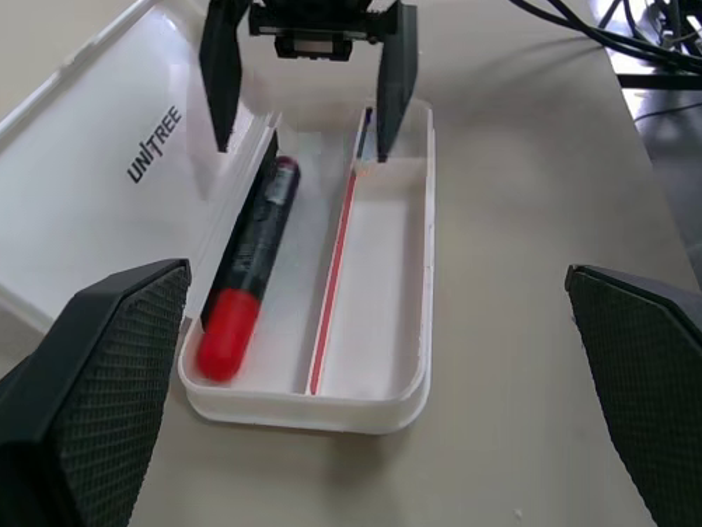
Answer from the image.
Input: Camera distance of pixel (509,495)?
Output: 0.17 meters
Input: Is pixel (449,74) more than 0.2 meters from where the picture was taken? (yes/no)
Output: Yes
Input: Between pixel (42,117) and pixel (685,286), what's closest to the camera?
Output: Pixel (42,117)
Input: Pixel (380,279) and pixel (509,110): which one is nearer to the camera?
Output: Pixel (380,279)
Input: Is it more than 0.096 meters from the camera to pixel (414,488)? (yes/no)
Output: Yes
